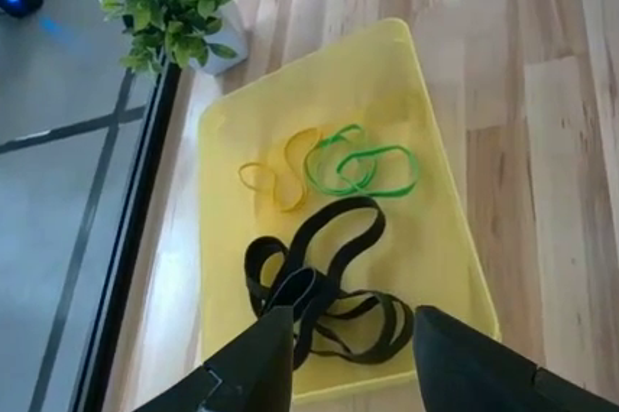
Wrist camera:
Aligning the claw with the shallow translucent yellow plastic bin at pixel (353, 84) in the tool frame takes 0.6 in right and 2.0 in up.
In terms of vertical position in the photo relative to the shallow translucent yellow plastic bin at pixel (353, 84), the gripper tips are further down.
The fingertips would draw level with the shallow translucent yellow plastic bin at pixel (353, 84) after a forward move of 12.6 in.
